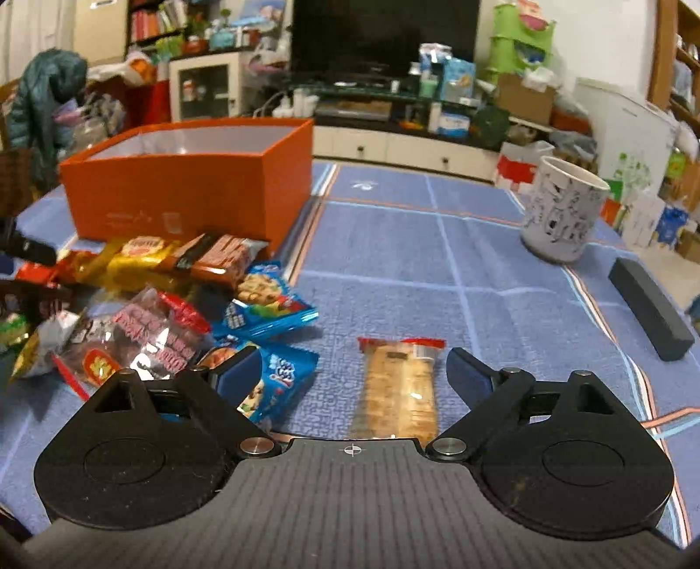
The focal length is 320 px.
- what depth is the surface at <196, 69> at
A: 1.40 m B: 0.81 m
- A: 1.40 m
- what depth is the surface at <278, 34> at
A: 2.36 m B: 1.58 m C: 1.06 m
- B: 1.58 m
- what depth is the surface at <341, 286> at
A: 0.41 m B: 0.18 m C: 0.12 m D: 0.27 m
- D: 0.27 m
- what depth is the surface at <605, 444> at
A: 0.03 m B: 0.02 m C: 0.05 m D: 0.07 m
- C: 0.05 m
